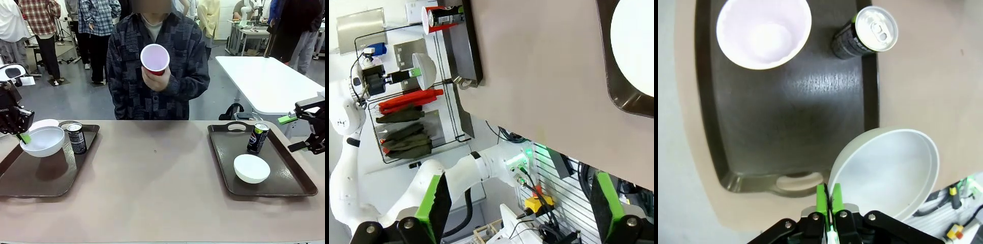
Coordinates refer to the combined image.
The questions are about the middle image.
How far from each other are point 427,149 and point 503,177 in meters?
3.960

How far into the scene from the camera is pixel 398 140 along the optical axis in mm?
4594

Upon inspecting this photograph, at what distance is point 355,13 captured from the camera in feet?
12.155

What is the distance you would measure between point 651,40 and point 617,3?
4.08 inches

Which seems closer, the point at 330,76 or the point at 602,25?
the point at 602,25

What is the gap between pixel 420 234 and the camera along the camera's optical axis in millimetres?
95

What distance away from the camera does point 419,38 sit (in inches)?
165.80

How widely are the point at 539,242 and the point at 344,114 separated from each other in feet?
2.783

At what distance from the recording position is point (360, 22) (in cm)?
377.1

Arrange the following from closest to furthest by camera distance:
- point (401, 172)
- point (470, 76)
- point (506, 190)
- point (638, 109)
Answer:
point (638, 109)
point (470, 76)
point (506, 190)
point (401, 172)

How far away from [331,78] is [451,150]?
8.525 ft

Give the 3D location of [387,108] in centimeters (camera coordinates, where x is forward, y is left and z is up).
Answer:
(432.8, 180.0, 21.3)

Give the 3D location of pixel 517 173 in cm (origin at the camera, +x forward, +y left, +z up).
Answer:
(96.9, -9.3, -19.2)

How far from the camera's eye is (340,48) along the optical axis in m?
3.760

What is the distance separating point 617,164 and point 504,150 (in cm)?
61.7

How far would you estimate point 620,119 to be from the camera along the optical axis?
1.151 feet

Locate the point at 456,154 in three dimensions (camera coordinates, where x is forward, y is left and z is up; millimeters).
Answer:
(5119, 686, -633)

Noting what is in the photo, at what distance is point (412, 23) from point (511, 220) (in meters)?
3.826

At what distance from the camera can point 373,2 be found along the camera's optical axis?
376.1cm

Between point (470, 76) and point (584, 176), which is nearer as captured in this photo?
point (584, 176)

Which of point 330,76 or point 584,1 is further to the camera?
point 330,76

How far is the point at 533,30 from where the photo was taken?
19.09 inches

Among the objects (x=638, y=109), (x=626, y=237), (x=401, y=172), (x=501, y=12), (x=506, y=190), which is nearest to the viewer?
(x=626, y=237)
